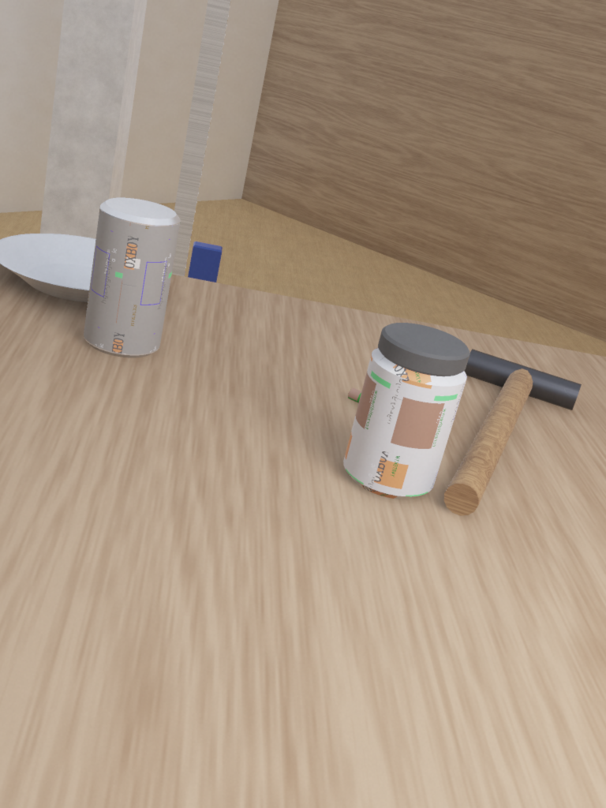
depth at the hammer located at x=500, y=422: 0.784 metres
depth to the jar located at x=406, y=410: 0.644 metres
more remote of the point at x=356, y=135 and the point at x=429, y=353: The point at x=356, y=135
